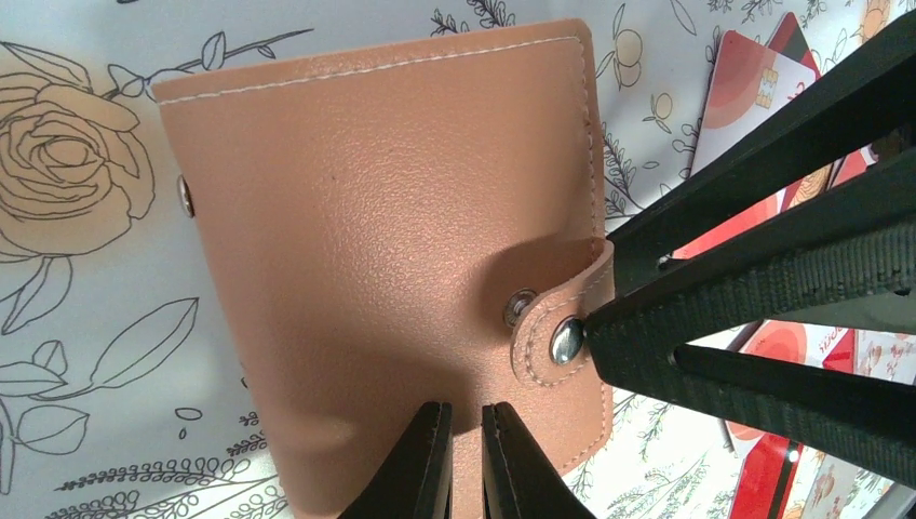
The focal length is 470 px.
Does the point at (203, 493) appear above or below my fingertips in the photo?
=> below
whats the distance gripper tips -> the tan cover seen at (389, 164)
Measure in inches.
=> 2.2in
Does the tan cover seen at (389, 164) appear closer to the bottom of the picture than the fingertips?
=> no
